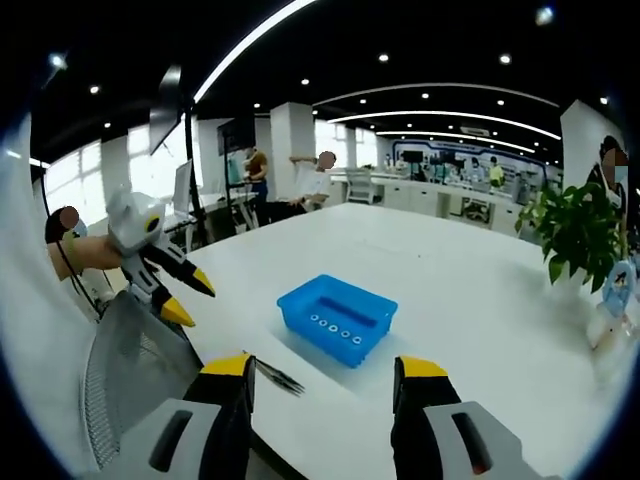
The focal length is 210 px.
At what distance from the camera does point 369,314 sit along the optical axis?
354 mm

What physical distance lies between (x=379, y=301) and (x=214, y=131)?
4.707 meters

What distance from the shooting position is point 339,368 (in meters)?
0.271

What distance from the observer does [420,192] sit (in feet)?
7.731

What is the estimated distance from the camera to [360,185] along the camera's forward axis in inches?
115.55

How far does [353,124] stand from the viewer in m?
5.313

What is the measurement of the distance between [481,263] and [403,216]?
21.52 inches

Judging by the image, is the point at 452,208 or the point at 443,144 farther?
the point at 443,144

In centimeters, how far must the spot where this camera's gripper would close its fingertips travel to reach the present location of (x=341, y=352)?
16.2

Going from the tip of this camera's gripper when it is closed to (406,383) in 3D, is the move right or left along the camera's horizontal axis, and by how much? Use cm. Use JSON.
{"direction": "right", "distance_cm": 2.9}

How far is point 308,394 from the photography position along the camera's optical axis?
23.1 cm

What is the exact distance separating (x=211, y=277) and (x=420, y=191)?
2517 mm

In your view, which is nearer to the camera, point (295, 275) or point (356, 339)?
point (356, 339)

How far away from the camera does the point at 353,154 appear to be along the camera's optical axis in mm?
5778

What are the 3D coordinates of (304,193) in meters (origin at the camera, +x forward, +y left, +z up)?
(2.318, 0.209, 0.688)

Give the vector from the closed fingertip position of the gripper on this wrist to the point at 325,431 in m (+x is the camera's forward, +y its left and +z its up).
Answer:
(0.056, 0.001, -0.143)

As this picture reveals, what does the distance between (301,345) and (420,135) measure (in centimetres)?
662.8

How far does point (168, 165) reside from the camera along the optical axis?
2991 millimetres

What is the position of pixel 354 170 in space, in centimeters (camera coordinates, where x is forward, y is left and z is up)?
(291.7, -46.3, 123.3)

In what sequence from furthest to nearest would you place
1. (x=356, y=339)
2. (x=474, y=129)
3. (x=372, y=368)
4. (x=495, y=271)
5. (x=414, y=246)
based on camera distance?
(x=474, y=129) > (x=414, y=246) > (x=495, y=271) > (x=356, y=339) > (x=372, y=368)

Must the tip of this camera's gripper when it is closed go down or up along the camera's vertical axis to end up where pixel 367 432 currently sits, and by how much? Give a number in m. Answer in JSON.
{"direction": "down", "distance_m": 0.143}

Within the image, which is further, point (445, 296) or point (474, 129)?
point (474, 129)

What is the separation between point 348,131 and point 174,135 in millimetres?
4584

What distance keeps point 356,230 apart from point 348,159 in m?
5.588

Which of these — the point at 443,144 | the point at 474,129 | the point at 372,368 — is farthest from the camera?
the point at 443,144

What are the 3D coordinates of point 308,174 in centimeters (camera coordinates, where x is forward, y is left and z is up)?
(230.2, 16.6, 91.6)

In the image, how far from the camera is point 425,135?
16.125 ft
